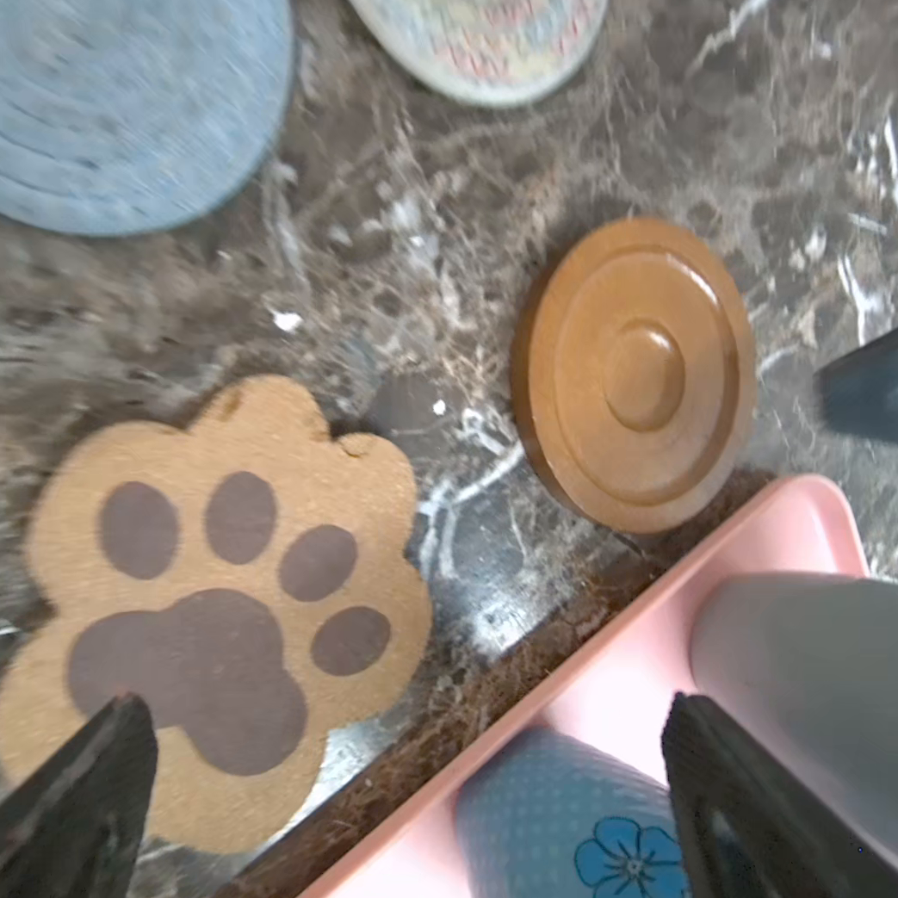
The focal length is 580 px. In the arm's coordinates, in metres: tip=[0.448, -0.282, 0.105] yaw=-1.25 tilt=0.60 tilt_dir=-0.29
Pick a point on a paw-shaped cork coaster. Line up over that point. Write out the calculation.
Paw-shaped cork coaster: pixel (219, 642)
Where the gripper would land: (302, 587)
Gap right in the picture: about -0.023 m
Gap up in the picture: about -0.012 m
Picture right, in the arm's axes = (cos(yaw), sin(yaw)) = (cos(-1.25), sin(-1.25)) = (0.315, -0.949)
Picture up, in the arm's axes = (-sin(yaw), cos(yaw)) = (0.949, 0.315)
Move = gap right * picture right + gap up * picture up = -0.023 * (0.315, -0.949) + (-0.012) * (0.949, 0.315) = (-0.019, 0.018) m
Target = tip + move = (0.448, -0.282) + (-0.019, 0.018) = (0.429, -0.264) m
Distance to move = sqrt((-0.019)^2 + 0.018^2) = 0.026 m
Already lined up (within 0.02 m)? 0.026 >= 0.02, so no
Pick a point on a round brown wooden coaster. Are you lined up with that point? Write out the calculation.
Round brown wooden coaster: pixel (635, 374)
Where the gripper would land: (302, 587)
Gap right in the picture: about 0.125 m
Gap up in the picture: about 0.062 m
Picture right, in the arm's axes = (cos(yaw), sin(yaw)) = (cos(-1.25), sin(-1.25)) = (0.315, -0.949)
Picture up, in the arm's axes = (-sin(yaw), cos(yaw)) = (0.949, 0.315)
Move = gap right * picture right + gap up * picture up = 0.125 * (0.315, -0.949) + 0.062 * (0.949, 0.315) = (0.098, -0.099) m
Target = tip + move = (0.448, -0.282) + (0.098, -0.099) = (0.546, -0.381) m
Distance to move = sqrt(0.098^2 + (-0.099)^2) = 0.139 m
Lined up (within 0.02 m)? 0.139 >= 0.02, so no
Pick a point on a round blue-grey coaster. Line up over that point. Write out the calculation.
Round blue-grey coaster: pixel (50, 44)
Where the gripper would land: (302, 587)
Gap right in the picture: about -0.064 m
Gap up in the picture: about 0.134 m
Picture right, in the arm's axes = (cos(yaw), sin(yaw)) = (cos(-1.25), sin(-1.25)) = (0.315, -0.949)
Picture up, in the arm's axes = (-sin(yaw), cos(yaw)) = (0.949, 0.315)
Move = gap right * picture right + gap up * picture up = -0.064 * (0.315, -0.949) + 0.134 * (0.949, 0.315) = (0.107, 0.103) m
Target = tip + move = (0.448, -0.282) + (0.107, 0.103) = (0.555, -0.179) m
Distance to move = sqrt(0.107^2 + 0.103^2) = 0.149 m
Already lined up (within 0.02 m)? 0.149 >= 0.02, so no
